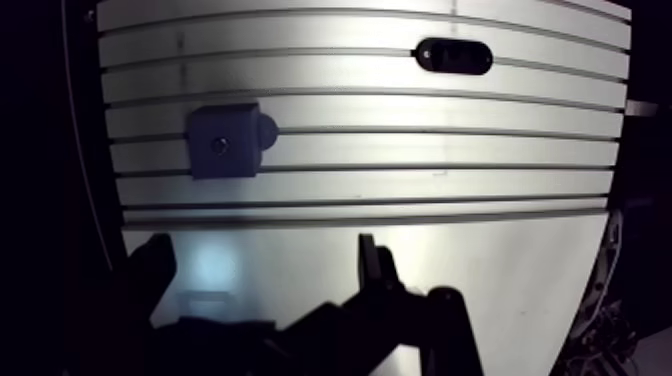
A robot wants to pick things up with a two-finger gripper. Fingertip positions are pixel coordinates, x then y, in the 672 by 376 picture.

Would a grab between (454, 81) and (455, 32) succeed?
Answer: Yes

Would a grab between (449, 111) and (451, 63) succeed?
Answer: No

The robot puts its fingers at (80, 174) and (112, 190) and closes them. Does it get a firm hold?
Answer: Yes

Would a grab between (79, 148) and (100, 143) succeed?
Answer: Yes

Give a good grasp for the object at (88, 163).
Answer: [[78, 164], [109, 164]]

